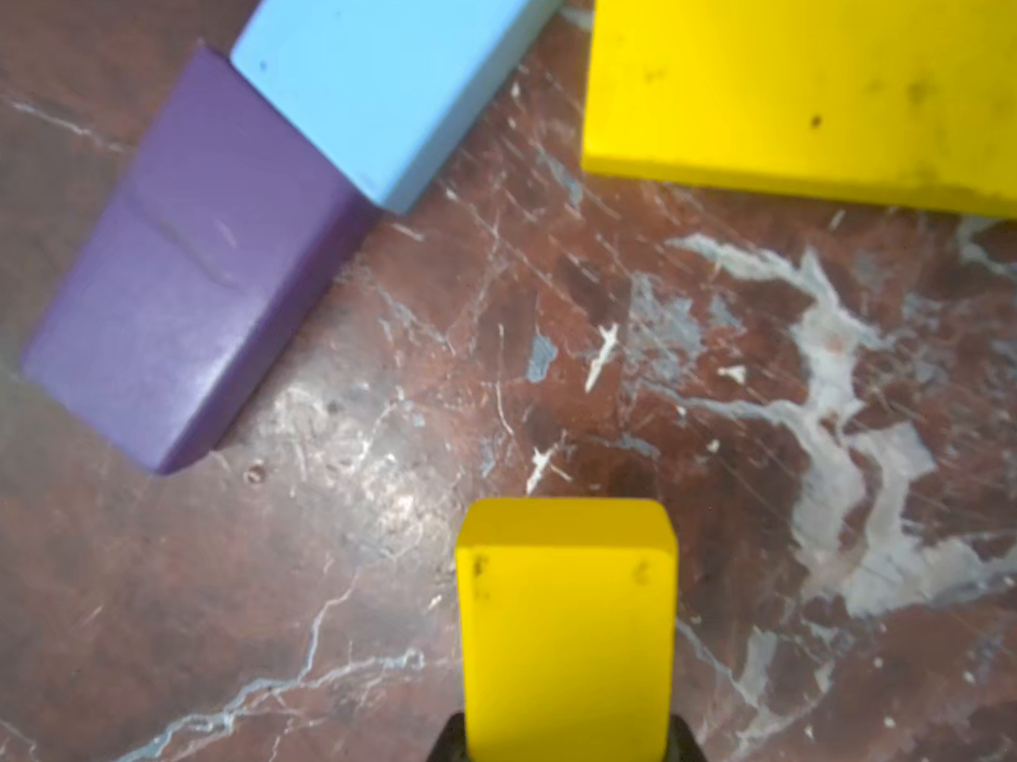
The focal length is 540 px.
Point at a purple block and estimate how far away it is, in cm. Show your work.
Position in the image: (226, 234)
Opposite edges: (82, 419), (292, 128)
Size in the image = sqrt((292 - 82)**2 + (419 - 128)**2) = 359 px
Real size ~ 5.9 cm
Depth = focal length * real size / size in the image = 540 * 5.9 / 359 = 8.9 cm
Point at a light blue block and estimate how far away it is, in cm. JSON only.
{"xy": [380, 45], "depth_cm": 7.8}
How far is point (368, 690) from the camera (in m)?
0.12
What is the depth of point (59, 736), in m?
0.13
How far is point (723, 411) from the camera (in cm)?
10.4
